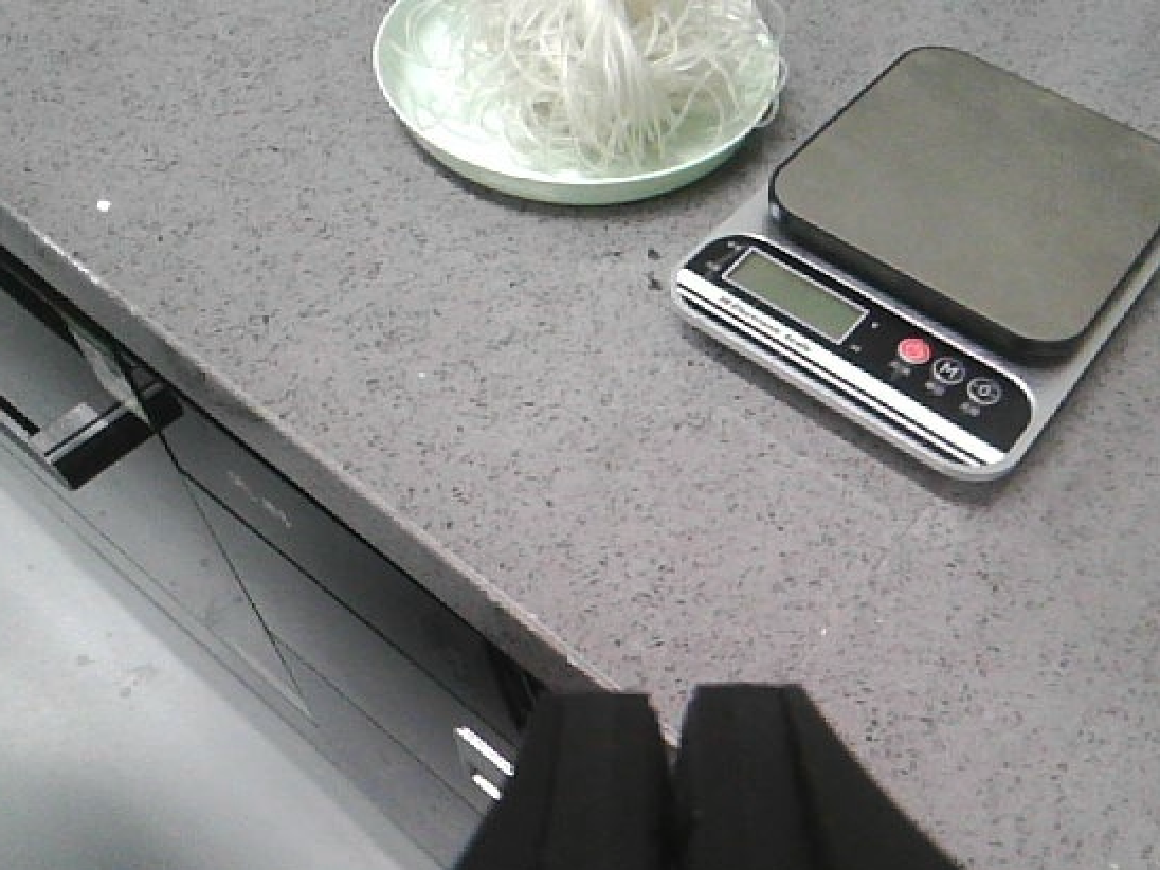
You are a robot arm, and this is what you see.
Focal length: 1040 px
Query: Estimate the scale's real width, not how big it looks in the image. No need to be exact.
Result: roughly 0.14 meters
